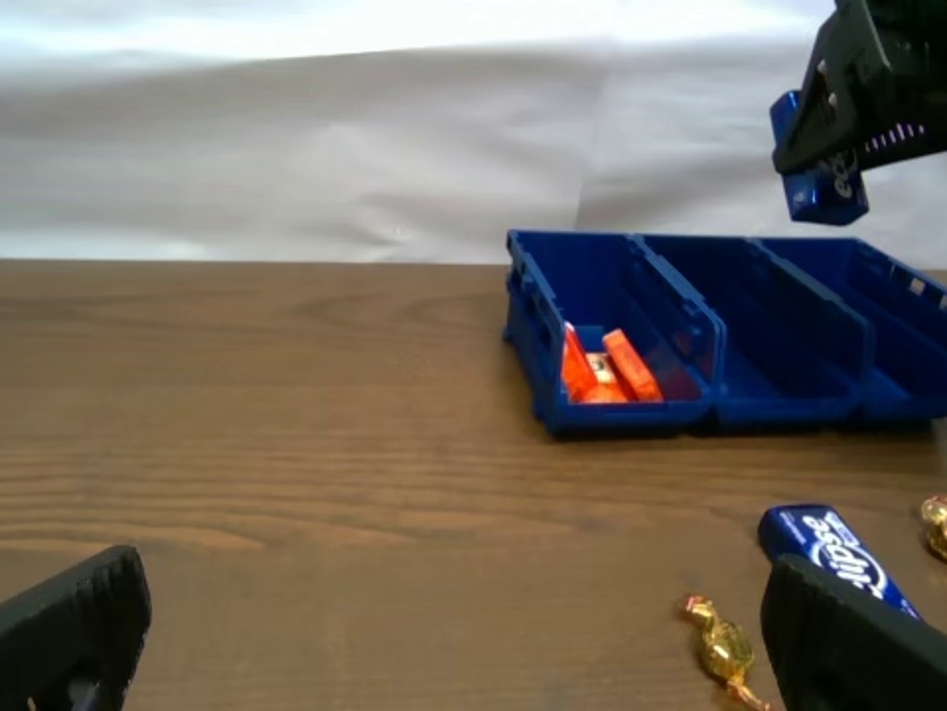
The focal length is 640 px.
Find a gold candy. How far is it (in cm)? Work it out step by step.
Position in the image: (725, 650)
Opposite edges: (704, 662), (750, 645)
Apparent size = √((750 - 704)² + (662 - 645)²) = 49 px
Real size ≈ 2.2 cm
Depth = focal length · real size / apparent size = 640 · 2.2 / 49 = 28.7 cm
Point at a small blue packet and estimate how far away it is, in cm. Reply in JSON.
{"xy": [803, 530], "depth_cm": 31.6}
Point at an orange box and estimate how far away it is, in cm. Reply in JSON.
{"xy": [628, 364], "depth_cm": 42.5}
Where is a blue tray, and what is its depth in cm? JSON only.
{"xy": [800, 332], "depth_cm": 44.3}
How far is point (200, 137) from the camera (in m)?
0.550
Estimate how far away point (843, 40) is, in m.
0.302
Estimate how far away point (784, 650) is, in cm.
8.7
